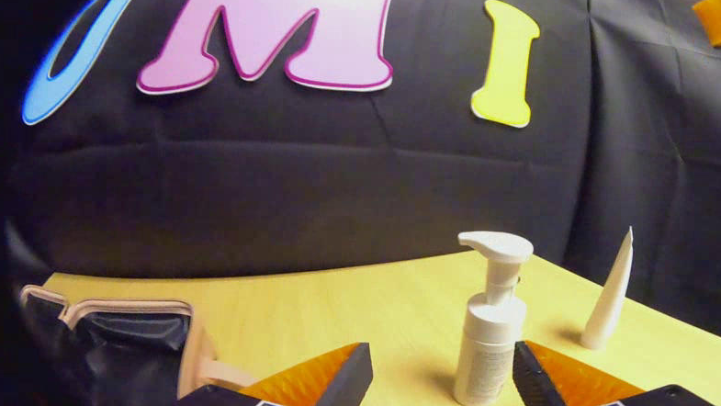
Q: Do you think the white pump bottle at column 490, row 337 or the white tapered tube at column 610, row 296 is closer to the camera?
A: The white pump bottle.
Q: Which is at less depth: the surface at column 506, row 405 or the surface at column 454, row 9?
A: The surface at column 506, row 405.
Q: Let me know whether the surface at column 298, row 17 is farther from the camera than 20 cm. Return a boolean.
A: True
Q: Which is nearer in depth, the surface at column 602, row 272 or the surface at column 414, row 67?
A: The surface at column 414, row 67.
